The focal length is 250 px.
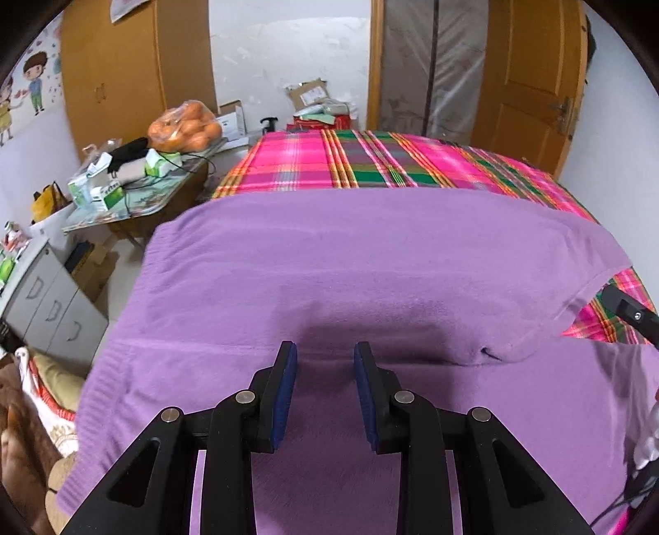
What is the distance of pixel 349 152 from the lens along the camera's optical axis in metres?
0.36

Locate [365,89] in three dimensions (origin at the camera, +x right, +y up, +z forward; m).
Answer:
(0.219, 1.101, 1.121)

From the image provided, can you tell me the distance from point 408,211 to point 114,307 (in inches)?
54.52

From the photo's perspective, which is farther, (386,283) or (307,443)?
(386,283)

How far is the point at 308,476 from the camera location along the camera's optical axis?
0.300 feet

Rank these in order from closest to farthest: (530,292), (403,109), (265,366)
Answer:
(265,366) < (530,292) < (403,109)

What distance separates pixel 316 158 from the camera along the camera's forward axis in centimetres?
34.0

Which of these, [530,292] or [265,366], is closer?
[265,366]

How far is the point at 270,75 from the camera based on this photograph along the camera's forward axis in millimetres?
1076

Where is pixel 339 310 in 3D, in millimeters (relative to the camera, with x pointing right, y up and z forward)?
(7, -16, 154)

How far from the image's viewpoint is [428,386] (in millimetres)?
115

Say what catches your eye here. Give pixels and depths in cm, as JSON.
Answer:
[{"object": "purple sweater", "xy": [370, 263], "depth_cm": 18.3}]

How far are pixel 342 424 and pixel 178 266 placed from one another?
0.547 feet

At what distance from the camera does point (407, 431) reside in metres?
0.07

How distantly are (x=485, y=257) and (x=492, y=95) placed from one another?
166.6 centimetres

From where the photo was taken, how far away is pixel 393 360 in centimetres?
12.8

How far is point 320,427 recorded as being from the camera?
108 mm

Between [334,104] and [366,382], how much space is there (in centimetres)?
136.6
